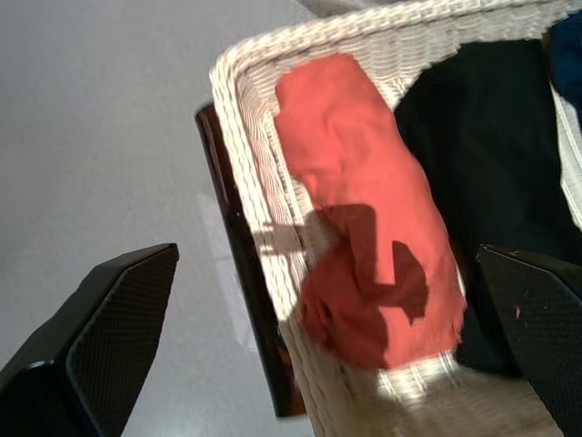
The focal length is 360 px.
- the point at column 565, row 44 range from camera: 28.7 centimeters
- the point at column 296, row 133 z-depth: 26.7 centimeters
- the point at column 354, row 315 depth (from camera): 23.6 centimeters
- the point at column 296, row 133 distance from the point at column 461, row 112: 12.3 centimeters
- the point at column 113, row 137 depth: 69.5 centimeters
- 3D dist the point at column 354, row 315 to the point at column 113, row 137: 64.3 centimeters
